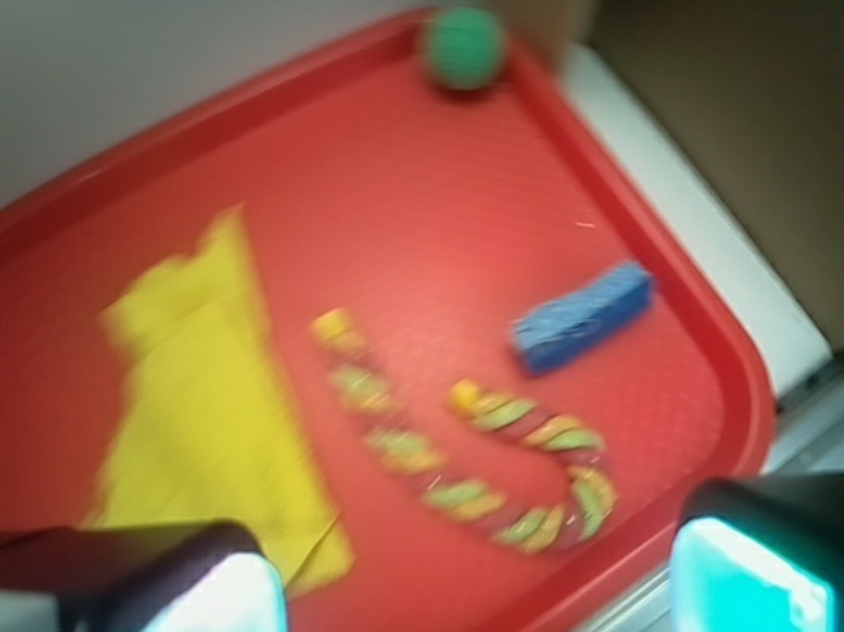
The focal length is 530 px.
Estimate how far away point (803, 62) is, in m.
0.214
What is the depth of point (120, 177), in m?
0.267
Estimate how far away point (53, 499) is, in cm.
23.2
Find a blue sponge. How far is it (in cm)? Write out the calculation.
Pixel: (580, 316)
Edge pixels: (517, 353), (654, 283)
Apparent span = sqrt((654 - 517)**2 + (353 - 283)**2) = 154 px
Real span ~ 7.5 cm
Depth = focal length * real span / apparent span = 530 * 7.5 / 154 = 25.8 cm
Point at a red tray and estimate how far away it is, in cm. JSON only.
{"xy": [479, 165], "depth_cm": 28.6}
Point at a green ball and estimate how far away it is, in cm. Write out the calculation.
Pixel: (466, 46)
Edge pixels: (463, 8), (463, 91)
Apparent span = 91 - 8 = 83 px
Real span ~ 4.3 cm
Depth = focal length * real span / apparent span = 530 * 4.3 / 83 = 27.5 cm
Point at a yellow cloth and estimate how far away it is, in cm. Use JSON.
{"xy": [199, 402], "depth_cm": 23.5}
